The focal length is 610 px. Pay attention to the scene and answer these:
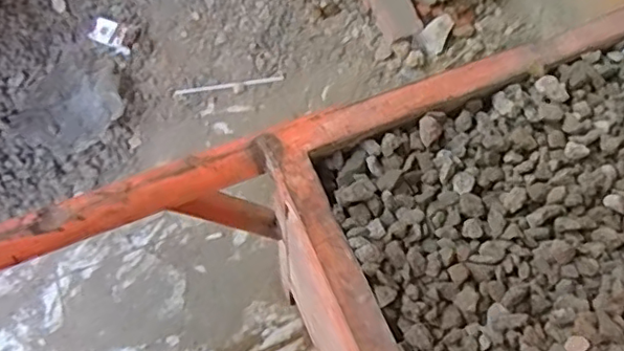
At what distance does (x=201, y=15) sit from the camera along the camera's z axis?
5.330 ft

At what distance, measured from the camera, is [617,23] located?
0.659 m

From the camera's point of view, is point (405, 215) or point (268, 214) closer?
point (405, 215)

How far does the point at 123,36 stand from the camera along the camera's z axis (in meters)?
1.577

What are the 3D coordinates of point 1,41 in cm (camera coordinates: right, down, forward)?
(-81.2, -35.0, 162.2)

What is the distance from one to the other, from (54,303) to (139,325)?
203 mm

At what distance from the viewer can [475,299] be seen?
0.524 m

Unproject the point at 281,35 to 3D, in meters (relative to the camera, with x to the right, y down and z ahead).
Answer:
(-0.079, -0.363, 1.580)

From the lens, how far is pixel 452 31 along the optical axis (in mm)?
1513

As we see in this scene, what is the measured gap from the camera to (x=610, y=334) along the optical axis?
494 mm

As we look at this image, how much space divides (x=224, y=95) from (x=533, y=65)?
1.015 metres

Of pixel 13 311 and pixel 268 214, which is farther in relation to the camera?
pixel 13 311

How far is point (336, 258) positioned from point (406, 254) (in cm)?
6.3

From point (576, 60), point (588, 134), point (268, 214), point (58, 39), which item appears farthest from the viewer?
point (58, 39)

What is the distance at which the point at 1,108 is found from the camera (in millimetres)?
1527

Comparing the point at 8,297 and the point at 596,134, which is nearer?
the point at 596,134

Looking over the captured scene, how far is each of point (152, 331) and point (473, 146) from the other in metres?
0.931

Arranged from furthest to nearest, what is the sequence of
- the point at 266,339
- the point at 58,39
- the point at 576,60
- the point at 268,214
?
the point at 58,39 → the point at 266,339 → the point at 268,214 → the point at 576,60

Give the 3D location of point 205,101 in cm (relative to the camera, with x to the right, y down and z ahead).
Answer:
(-26.3, -18.4, 151.8)

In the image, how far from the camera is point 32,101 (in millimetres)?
1523

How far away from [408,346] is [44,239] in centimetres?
33.5

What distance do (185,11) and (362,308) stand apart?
1.293 meters

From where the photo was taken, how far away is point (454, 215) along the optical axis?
0.560 meters
